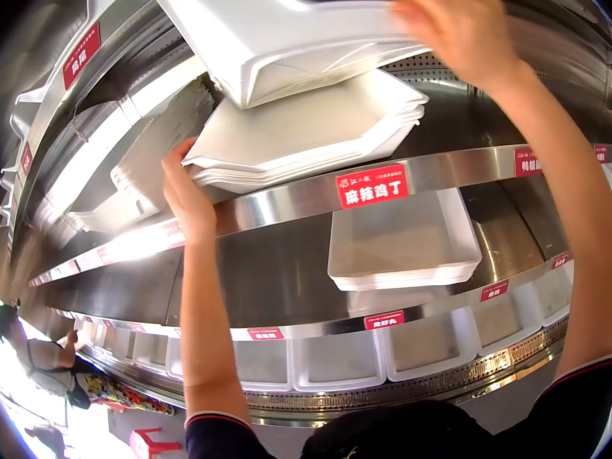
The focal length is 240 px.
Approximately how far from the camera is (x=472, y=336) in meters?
0.52

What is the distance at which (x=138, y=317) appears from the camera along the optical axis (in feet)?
3.97

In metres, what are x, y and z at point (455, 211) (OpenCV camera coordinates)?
(0.288, -0.035, 0.389)

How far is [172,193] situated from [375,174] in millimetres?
225

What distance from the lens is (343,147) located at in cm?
24.1

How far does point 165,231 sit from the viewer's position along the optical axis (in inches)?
12.71

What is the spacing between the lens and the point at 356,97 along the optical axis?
1.175ft

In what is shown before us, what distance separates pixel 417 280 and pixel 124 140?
80.8cm

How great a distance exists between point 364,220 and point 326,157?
26.4 cm

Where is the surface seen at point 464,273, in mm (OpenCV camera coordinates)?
(277, 78, 340)

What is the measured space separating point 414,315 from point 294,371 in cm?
41.9

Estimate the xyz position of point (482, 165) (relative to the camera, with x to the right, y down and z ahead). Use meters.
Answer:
(0.323, -0.119, 0.332)

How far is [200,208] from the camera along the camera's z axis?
240 millimetres

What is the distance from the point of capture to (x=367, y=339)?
762 millimetres

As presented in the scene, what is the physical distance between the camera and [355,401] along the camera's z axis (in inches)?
25.22

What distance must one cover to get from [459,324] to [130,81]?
4.226 feet

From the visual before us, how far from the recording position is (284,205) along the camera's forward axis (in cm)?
434.9
